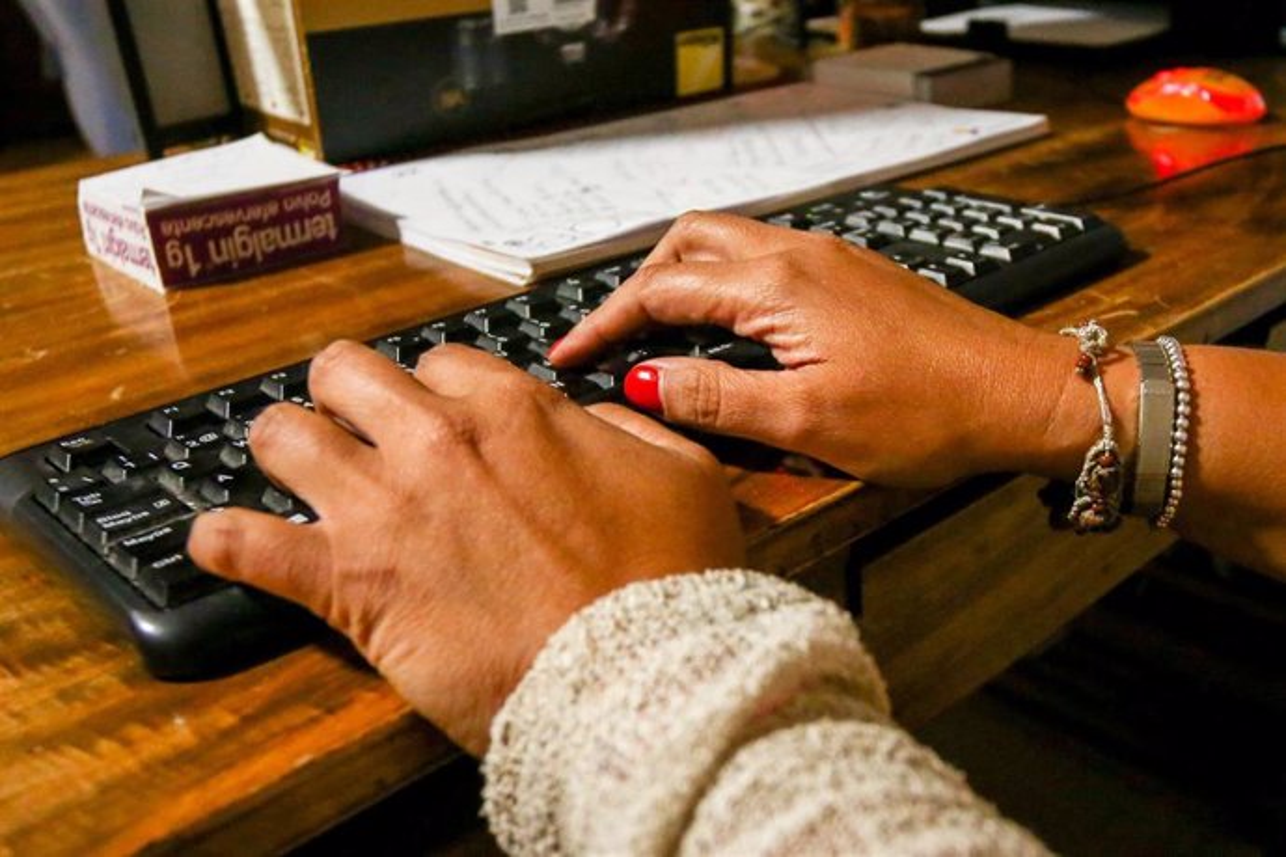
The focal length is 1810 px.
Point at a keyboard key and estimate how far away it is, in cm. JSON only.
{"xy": [131, 518], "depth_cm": 48.7}
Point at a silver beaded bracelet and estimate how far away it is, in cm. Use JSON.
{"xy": [1176, 429], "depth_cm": 57.2}
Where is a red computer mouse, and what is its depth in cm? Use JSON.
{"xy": [1197, 97], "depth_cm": 88.9}
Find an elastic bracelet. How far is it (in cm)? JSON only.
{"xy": [1102, 451], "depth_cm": 56.9}
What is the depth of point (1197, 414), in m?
0.577
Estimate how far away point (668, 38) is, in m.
0.954
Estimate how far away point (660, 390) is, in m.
0.543
